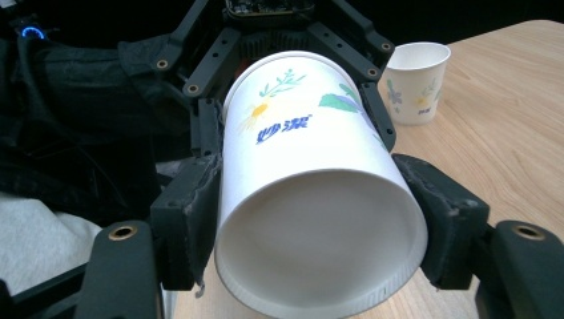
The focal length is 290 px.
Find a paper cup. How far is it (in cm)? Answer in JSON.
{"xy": [414, 72], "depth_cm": 30.6}
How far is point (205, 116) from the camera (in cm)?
12.6
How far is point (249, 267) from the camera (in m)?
0.073
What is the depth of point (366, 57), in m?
0.161
